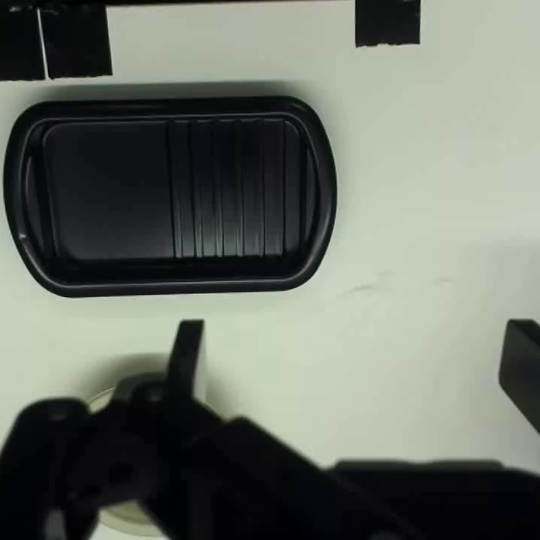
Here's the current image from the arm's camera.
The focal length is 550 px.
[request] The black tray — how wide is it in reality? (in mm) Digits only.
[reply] 150
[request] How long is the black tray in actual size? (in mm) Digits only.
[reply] 255
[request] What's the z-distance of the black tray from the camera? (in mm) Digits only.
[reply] 443
